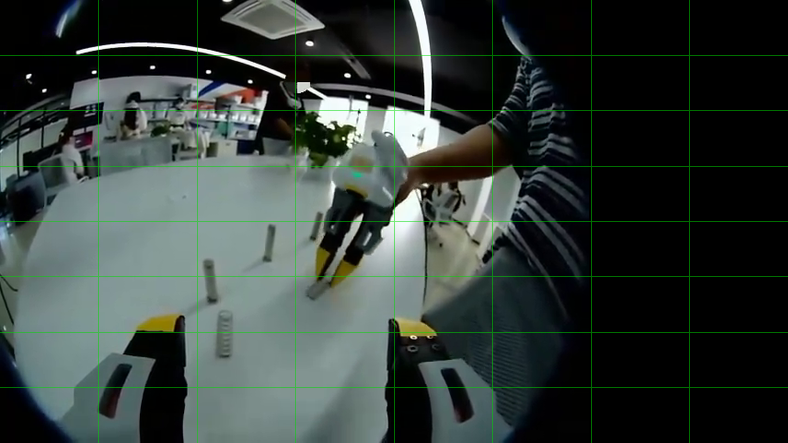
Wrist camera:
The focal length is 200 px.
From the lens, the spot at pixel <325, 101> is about 482.9 cm away.
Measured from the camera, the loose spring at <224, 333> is 17.3 cm away.
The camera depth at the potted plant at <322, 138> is 82.5 cm.
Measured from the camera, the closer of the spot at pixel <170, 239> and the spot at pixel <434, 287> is the spot at pixel <170, 239>.
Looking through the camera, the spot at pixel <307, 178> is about 89.5 cm away.
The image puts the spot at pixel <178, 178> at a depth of 63.7 cm.
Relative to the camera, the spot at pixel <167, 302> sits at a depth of 18.6 cm.
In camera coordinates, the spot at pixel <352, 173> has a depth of 18.2 cm.
